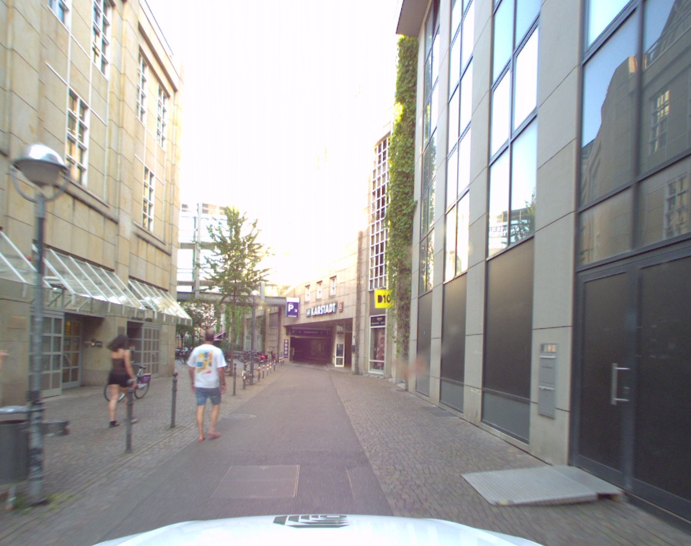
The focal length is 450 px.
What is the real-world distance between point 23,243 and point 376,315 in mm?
17348

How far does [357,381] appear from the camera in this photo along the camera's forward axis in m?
19.2

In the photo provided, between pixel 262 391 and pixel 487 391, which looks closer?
pixel 487 391

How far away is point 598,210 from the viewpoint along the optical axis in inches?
226

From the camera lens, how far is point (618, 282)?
4936 mm

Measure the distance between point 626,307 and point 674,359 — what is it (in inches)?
32.3

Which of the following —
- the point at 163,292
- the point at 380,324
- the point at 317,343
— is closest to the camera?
the point at 163,292

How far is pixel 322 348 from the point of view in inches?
1693

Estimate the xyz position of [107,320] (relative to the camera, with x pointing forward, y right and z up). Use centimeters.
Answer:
(1418, -797, -154)

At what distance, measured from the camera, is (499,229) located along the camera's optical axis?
27.4 feet

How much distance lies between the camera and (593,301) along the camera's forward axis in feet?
17.2

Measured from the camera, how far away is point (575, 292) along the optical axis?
565 centimetres

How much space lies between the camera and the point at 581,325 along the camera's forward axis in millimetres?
5451

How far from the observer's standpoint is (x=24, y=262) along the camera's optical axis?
9612 mm

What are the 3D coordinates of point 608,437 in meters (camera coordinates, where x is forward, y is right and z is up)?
(4.73, 2.71, -1.70)

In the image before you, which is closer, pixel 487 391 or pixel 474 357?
pixel 487 391

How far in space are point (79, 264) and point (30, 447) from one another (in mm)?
9926

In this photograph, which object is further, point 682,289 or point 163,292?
point 163,292

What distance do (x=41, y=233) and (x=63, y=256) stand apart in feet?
28.2

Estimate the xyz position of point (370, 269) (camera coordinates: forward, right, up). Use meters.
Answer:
(25.40, 1.22, 0.06)

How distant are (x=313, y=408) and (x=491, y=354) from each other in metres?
4.86

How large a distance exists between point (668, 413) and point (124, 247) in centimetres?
1531

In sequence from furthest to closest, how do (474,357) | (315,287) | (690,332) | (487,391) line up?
(315,287) > (474,357) > (487,391) > (690,332)
